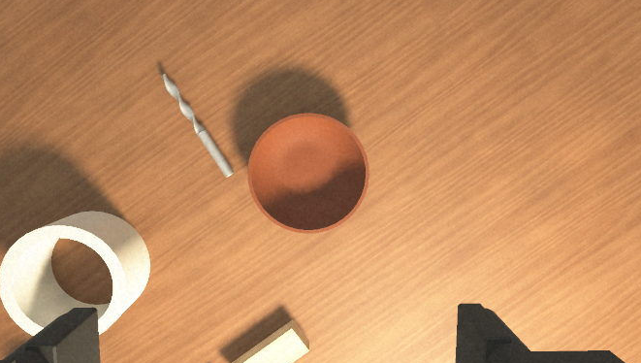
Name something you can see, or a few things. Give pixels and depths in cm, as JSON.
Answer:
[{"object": "bowl", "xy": [308, 173], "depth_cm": 36.2}, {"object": "block", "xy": [268, 358], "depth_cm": 37.4}]

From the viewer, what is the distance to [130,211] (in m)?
0.368

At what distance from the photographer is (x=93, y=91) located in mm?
351

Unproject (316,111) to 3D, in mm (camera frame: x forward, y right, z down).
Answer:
(358, -3, -62)

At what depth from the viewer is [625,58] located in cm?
35.6

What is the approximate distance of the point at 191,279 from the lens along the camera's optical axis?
0.379 m

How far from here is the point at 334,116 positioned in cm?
35.9

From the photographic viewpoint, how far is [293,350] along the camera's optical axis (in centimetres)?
37.4

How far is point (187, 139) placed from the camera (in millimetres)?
359

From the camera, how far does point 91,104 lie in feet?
1.158

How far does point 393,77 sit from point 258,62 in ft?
0.384

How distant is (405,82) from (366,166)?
85 millimetres

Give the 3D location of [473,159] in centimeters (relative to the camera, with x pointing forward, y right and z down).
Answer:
(36.7, 13.8, -2.0)

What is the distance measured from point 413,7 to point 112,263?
321 millimetres
